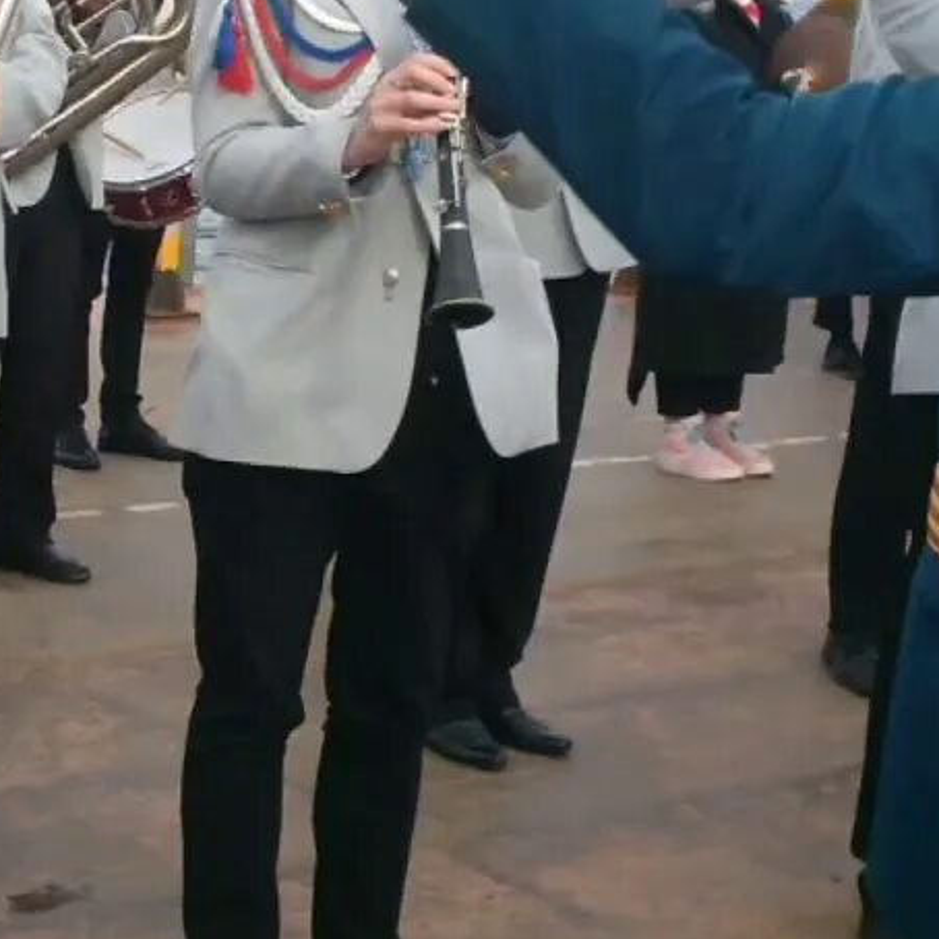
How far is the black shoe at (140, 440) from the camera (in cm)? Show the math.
Opposite edges: (98, 437), (182, 451)
Physical span across the line of sight ≈ 29.1 cm
Apparent span = √((182 - 98)² + (451 - 437)²) = 85 px
Focal length ≈ 2480 px
Distance from the camera = focal length · physical span / apparent span = 2480 · 29.1 / 85 = 849.0 cm
